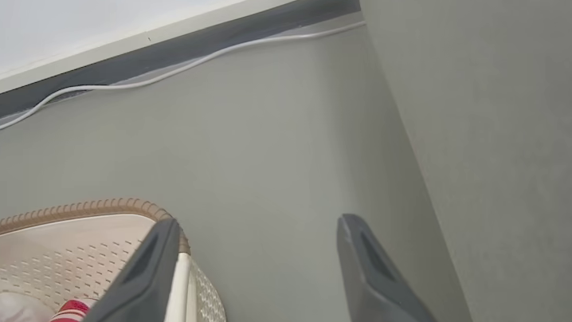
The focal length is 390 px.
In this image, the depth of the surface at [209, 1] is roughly 601 mm.
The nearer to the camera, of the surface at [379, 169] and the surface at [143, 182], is the surface at [379, 169].
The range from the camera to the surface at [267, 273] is 408 mm.
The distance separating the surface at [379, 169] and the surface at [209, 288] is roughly 236 mm.
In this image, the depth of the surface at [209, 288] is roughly 328 mm.
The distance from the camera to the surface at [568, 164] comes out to 127 mm.
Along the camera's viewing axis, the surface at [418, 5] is 246 mm out.
